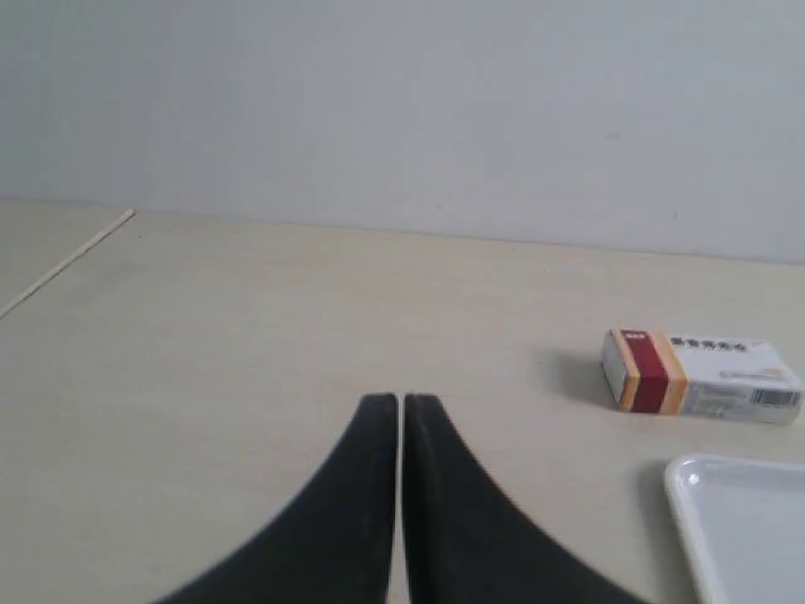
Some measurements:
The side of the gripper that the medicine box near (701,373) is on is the right.
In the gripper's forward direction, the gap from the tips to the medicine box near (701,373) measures 28.5 centimeters.
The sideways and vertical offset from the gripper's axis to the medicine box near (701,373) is 20.9 centimeters to the right and 14.7 centimeters down.
